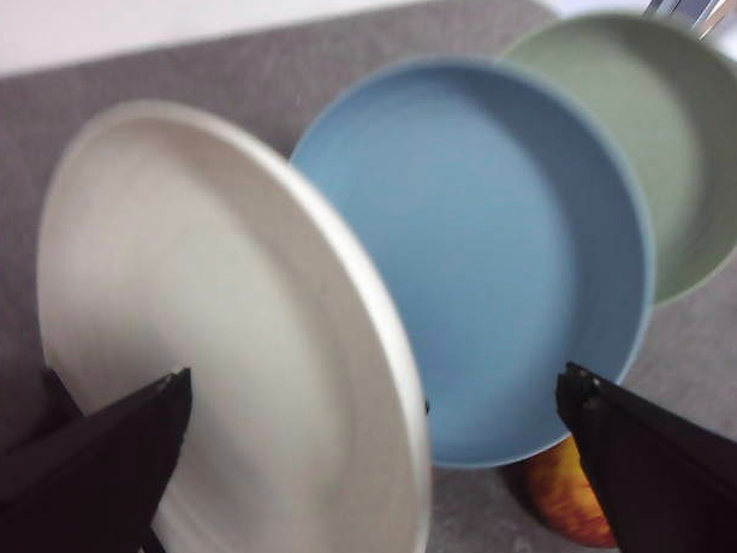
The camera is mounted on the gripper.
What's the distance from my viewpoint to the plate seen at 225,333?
about 8.4 inches
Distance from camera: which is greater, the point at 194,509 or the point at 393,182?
the point at 393,182
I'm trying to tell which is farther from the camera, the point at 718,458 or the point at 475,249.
the point at 475,249
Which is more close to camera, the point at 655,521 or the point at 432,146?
the point at 655,521
